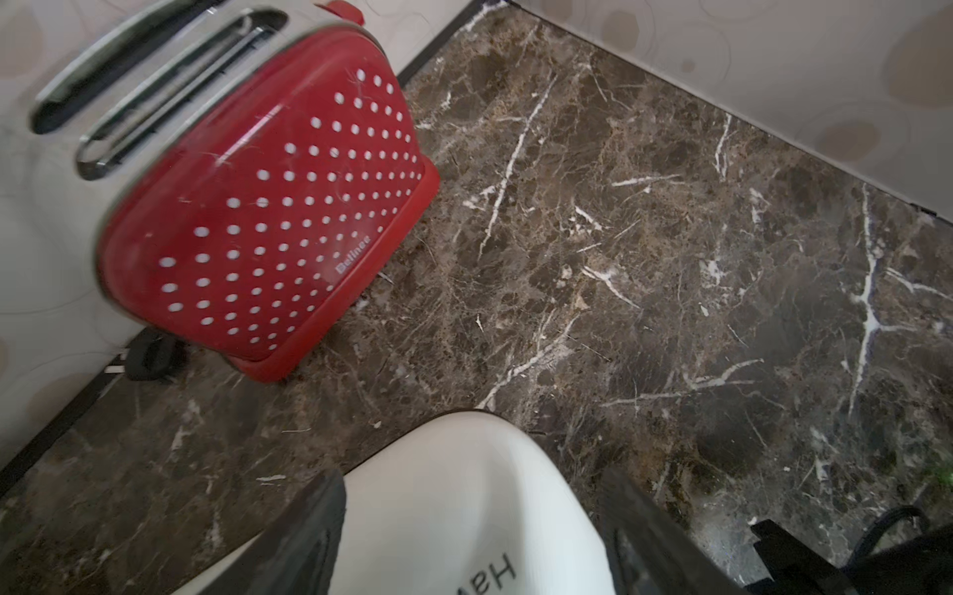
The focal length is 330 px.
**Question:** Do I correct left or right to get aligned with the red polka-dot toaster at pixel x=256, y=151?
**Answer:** To reach the red polka-dot toaster at pixel x=256, y=151, the hand has to go left.

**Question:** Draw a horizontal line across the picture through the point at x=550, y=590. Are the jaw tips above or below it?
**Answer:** In the picture, the jaw tips are above the point at x=550, y=590.

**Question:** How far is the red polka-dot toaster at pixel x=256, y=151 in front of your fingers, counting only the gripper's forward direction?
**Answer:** In the gripper's forward direction, the gap from the tips to the red polka-dot toaster at pixel x=256, y=151 measures 156 millimeters.

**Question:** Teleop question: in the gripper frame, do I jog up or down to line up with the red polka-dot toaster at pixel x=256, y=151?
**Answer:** In the gripper frame, the vertical direction toward the red polka-dot toaster at pixel x=256, y=151 is up.

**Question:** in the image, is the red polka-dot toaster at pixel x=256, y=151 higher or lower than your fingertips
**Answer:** The red polka-dot toaster at pixel x=256, y=151 is higher in the image.

